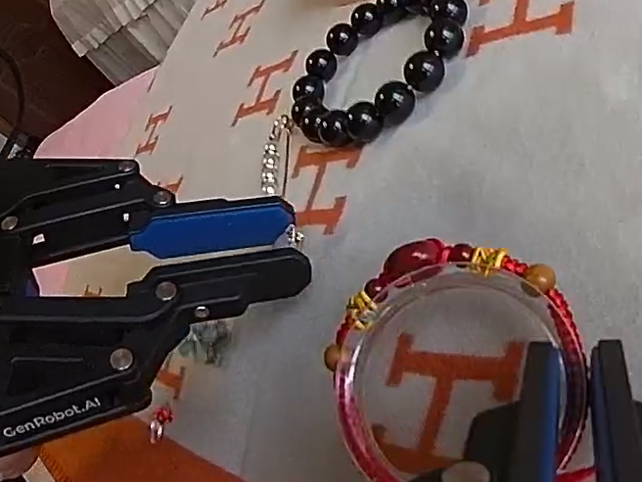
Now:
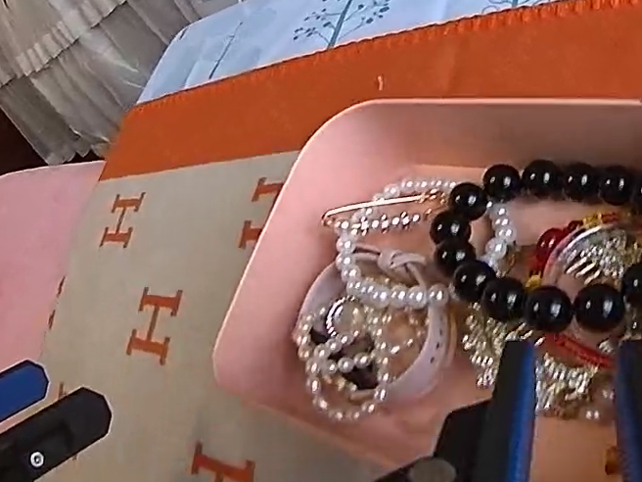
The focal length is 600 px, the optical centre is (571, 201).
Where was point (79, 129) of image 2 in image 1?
hidden
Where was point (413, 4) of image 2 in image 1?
out of view
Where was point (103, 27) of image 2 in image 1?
out of view
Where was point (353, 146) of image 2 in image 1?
out of view
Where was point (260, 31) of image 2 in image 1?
out of view
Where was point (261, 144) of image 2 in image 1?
out of view
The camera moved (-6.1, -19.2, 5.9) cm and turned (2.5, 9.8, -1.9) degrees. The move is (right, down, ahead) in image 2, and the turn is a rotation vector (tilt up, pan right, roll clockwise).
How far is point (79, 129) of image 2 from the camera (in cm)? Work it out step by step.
In image 1: hidden, so can't triangulate
Depth by eye ≈ 140.2 cm
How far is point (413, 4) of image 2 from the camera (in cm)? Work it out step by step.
In image 1: out of view, so can't triangulate
Depth by eye ≈ 34.8 cm
